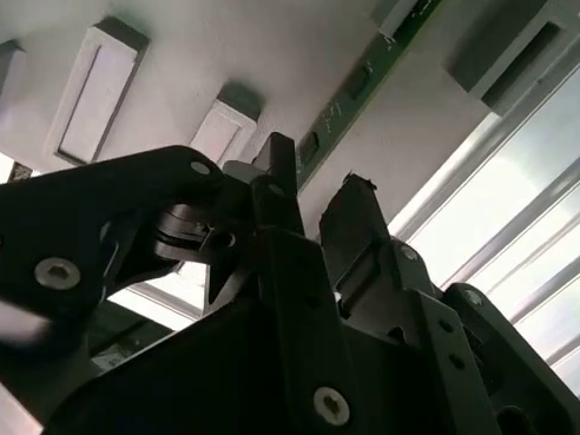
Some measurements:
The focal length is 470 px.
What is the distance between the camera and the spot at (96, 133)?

0.175 m

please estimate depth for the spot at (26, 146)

0.188 m

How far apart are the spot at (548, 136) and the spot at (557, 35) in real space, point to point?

0.060 m

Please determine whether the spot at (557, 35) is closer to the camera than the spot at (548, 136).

yes

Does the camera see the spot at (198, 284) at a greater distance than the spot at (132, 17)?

yes

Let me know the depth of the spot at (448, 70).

0.166 m

